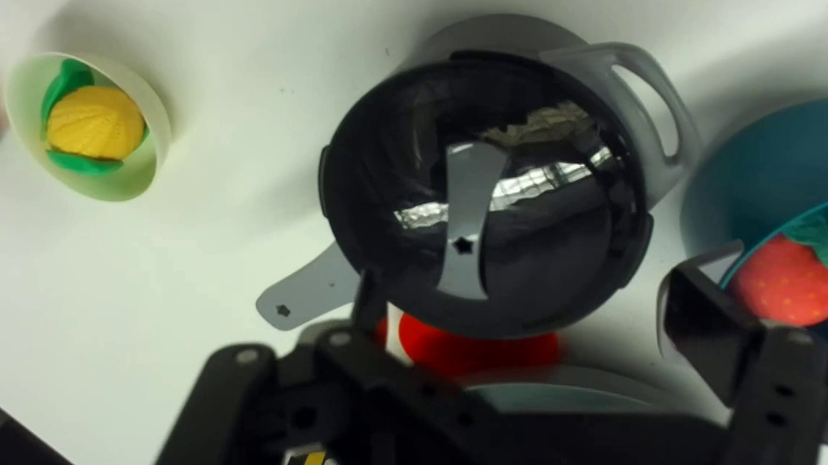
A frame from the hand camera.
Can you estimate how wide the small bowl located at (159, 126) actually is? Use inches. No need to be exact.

The width across the small bowl located at (159, 126) works out to 3in.

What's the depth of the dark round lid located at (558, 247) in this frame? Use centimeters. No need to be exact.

In this image, the depth of the dark round lid located at (558, 247) is roughly 18cm.

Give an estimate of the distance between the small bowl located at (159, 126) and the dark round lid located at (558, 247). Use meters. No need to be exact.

Straight-line distance, the small bowl located at (159, 126) to the dark round lid located at (558, 247): 0.21m.

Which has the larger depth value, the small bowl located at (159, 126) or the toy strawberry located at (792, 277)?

Checking the small bowl located at (159, 126) against the toy strawberry located at (792, 277), the farther from the camera turns out to be the small bowl.

